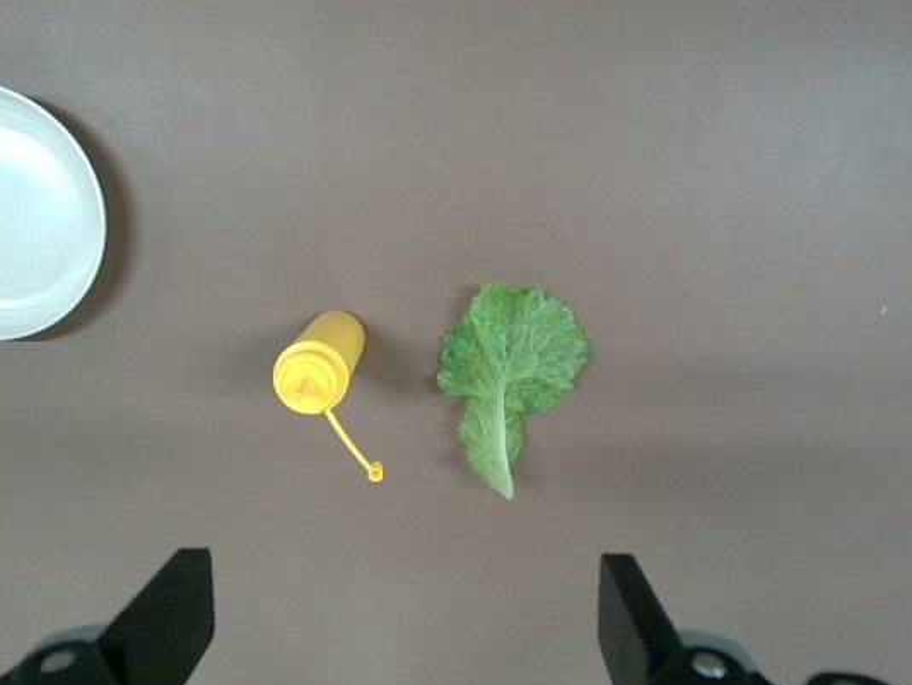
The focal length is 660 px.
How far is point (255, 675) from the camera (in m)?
0.61
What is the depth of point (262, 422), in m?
0.57
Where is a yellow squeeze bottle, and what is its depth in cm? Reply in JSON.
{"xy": [316, 366], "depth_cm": 40.7}
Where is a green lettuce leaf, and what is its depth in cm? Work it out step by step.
Position in the image: (516, 354)
Edges: (463, 442), (546, 296)
Size in the image = sqrt((546 - 463)**2 + (442 - 296)**2) = 168 px
True size ~ 13.9 cm
Distance = focal length * true size / size in the image = 660 * 13.9 / 168 = 54.6 cm
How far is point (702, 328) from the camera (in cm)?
55.7
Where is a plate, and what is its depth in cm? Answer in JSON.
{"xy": [4, 212], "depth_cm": 52.5}
